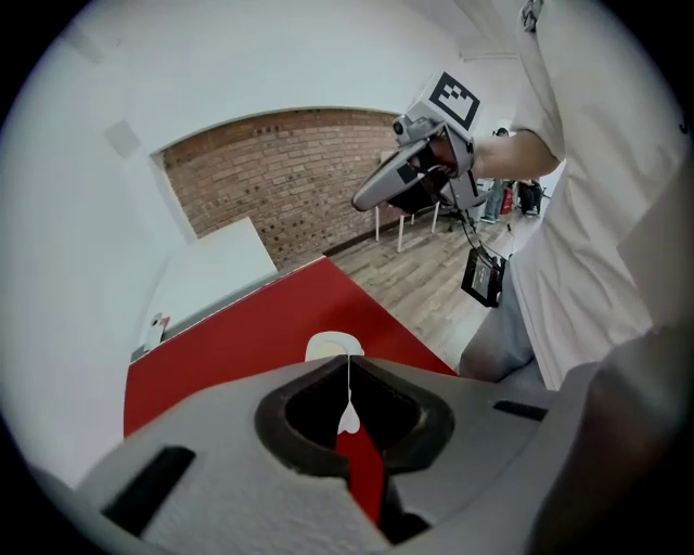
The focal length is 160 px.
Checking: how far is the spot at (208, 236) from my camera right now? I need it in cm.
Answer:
about 89.6 centimetres
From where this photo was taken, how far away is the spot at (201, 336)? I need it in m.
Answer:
about 0.348 metres
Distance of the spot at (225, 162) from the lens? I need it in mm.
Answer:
about 900 millimetres
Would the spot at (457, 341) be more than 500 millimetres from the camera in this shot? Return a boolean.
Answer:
true
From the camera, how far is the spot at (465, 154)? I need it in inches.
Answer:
about 5.0 inches
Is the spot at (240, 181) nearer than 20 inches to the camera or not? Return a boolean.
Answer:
false
